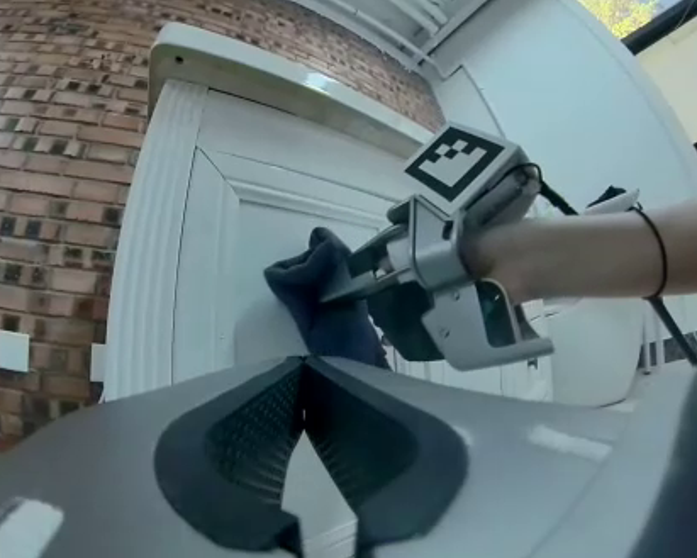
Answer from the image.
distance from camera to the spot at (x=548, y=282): 6 in
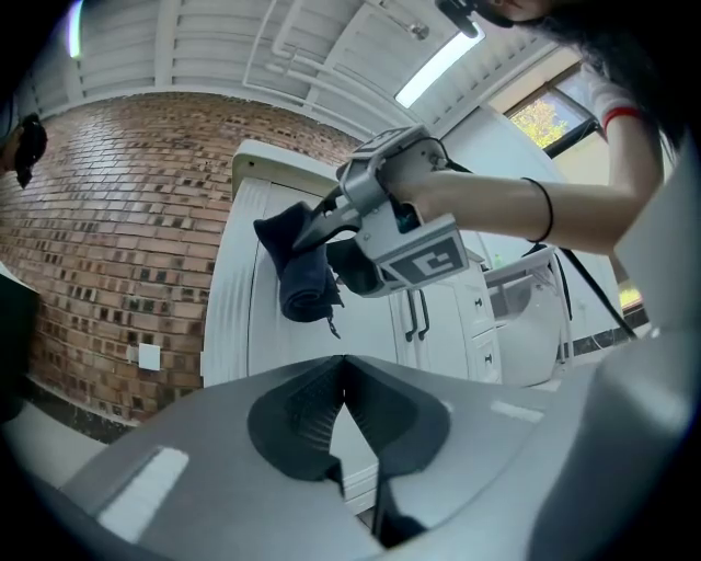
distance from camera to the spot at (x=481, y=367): 17 in
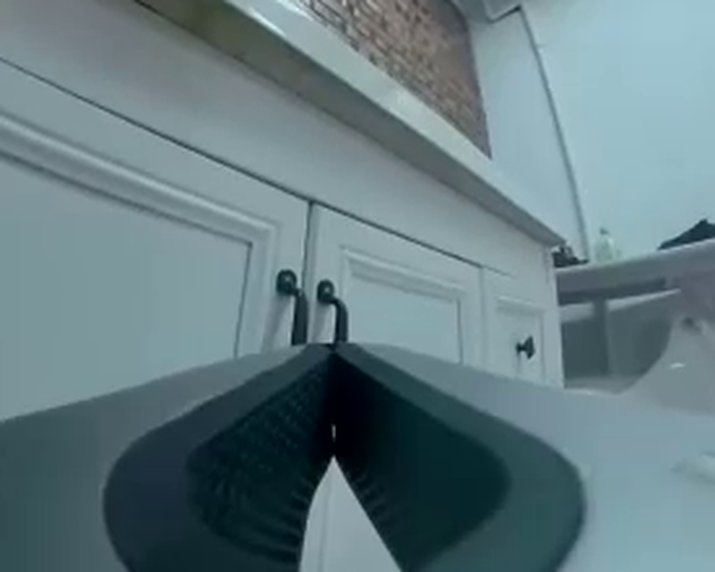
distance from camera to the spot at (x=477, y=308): 20 in
